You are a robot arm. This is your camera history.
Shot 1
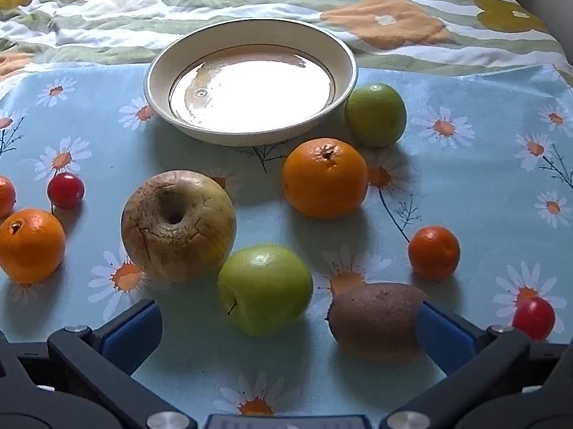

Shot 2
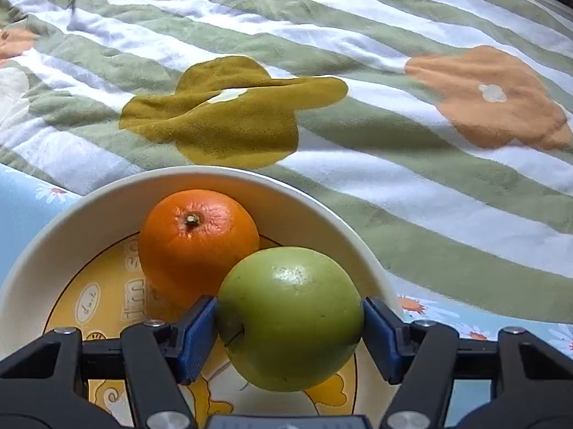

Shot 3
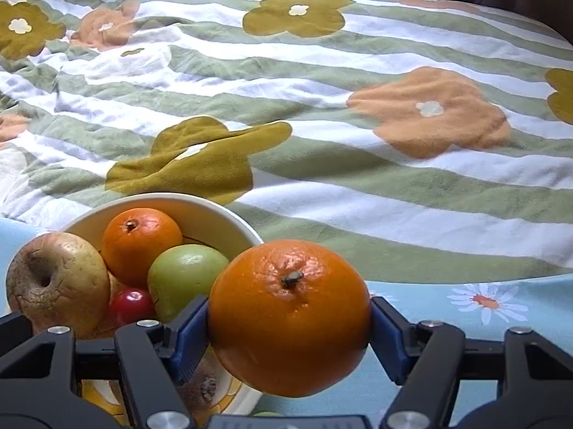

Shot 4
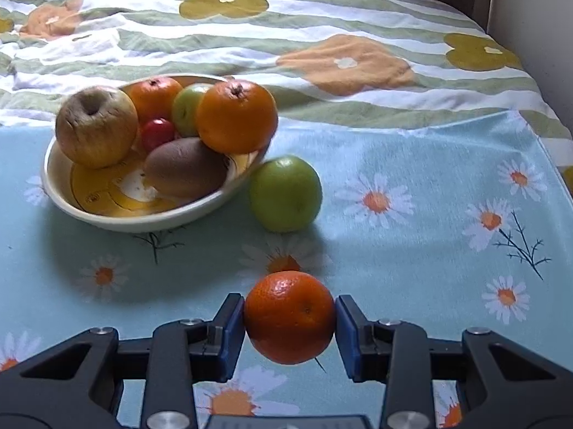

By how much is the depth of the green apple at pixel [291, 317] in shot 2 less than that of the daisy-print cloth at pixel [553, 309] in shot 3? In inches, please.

5.0 in

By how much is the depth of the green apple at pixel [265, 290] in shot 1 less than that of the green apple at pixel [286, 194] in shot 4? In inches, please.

2.1 in

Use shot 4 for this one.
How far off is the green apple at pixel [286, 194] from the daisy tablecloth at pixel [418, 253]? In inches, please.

approx. 4.2 in

